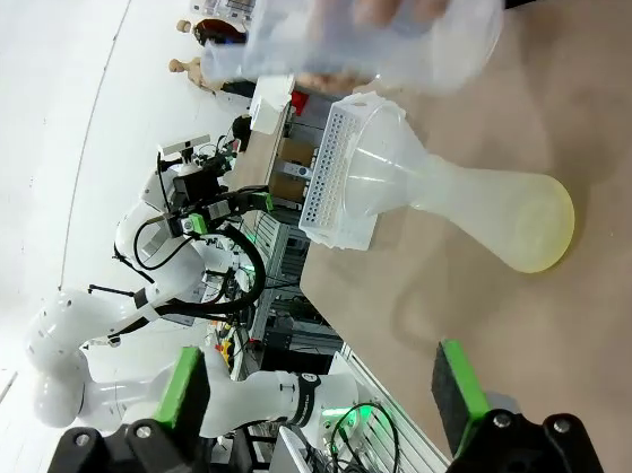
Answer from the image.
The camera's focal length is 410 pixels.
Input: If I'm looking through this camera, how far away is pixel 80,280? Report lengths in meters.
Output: ~4.076 m
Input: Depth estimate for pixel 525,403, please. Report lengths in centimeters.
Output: ~35.3 cm
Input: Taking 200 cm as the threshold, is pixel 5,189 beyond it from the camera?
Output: yes
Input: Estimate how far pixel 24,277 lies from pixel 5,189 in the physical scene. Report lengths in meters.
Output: ~1.032 m
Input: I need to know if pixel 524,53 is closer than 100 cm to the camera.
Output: yes
